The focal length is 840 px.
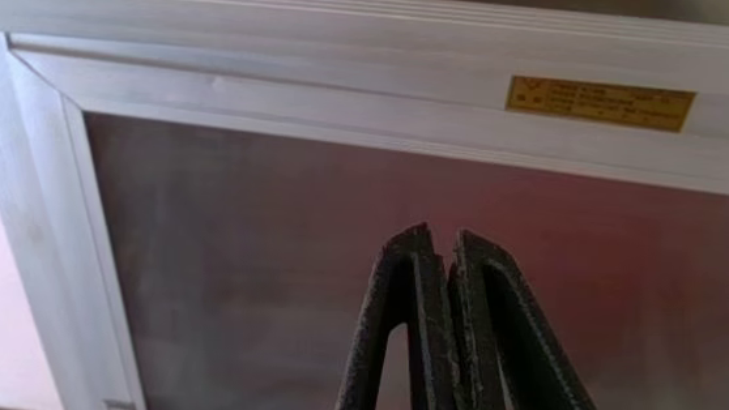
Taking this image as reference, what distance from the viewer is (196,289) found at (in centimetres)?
56.6

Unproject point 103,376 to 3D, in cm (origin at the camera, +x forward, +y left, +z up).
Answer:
(64.6, 19.8, -13.2)

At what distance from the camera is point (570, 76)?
16.33 inches

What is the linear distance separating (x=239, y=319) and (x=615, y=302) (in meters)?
0.247

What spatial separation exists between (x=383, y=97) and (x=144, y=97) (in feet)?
0.424

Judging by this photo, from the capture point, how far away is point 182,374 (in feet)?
2.072

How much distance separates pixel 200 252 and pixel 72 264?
9.4cm

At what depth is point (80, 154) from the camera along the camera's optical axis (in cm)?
50.1

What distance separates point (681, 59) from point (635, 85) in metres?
0.023

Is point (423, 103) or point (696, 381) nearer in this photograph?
point (423, 103)

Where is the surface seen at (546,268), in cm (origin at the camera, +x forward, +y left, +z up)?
(50.4, -10.9, -3.8)

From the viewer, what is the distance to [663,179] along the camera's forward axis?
44.5 centimetres

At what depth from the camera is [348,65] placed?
431 mm

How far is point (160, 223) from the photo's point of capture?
1.732 feet

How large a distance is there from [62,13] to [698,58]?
0.310 m

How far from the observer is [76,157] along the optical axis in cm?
50.3

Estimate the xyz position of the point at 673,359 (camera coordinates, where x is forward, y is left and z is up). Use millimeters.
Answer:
(540, -200, -100)

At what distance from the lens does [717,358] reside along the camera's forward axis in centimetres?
53.2

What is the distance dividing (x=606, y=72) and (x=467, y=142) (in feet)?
0.258
